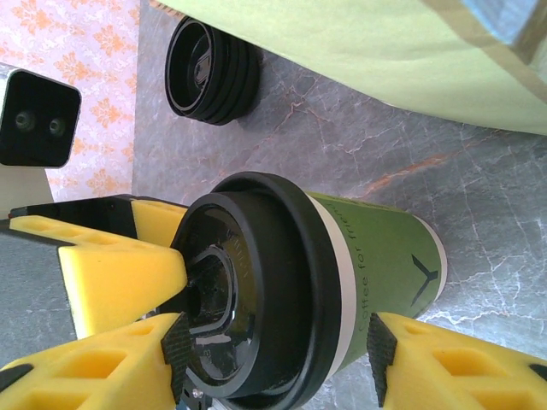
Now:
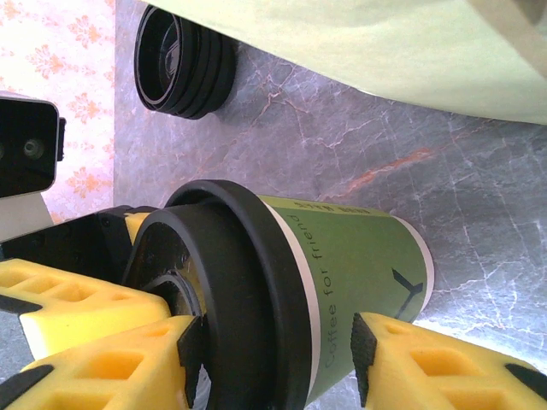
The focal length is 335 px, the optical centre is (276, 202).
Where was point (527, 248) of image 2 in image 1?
[529, 243]
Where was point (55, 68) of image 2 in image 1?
[81, 75]
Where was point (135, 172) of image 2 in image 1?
[155, 174]
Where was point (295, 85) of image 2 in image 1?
[317, 96]
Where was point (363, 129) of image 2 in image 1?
[381, 137]
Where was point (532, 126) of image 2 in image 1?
[535, 136]
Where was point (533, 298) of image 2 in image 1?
[535, 288]
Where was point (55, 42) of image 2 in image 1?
[81, 50]
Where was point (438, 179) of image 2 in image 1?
[450, 182]
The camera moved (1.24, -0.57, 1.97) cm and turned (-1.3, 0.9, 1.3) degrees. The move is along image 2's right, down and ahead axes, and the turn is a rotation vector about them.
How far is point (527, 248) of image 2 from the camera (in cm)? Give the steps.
Same point in image 1: (529, 243)
Lens distortion: small
Corrected for the turn = (529, 243) rotated by (1.3, -0.9, -1.3) degrees = (521, 229)
Shift in y = 229 - 248 = -19 px
Pixels from centre = 229 - 202 = 27 px
Depth = (focal length * move down - pixels from centre * move ahead) / shift = (335 * (-0.57) - 27 * 1.97) / (-19) = (-190.95 - 53.19) / (-19) = -244.14 / (-19) = 12.8 cm
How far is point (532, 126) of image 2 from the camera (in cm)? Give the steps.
Same point in image 1: (535, 136)
Lens distortion: small
Corrected for the turn = (535, 136) rotated by (1.3, -0.9, -1.3) degrees = (526, 123)
Shift in x = 526 - 532 = -6 px, too small to triangulate
Depth ≈ 13.0 cm
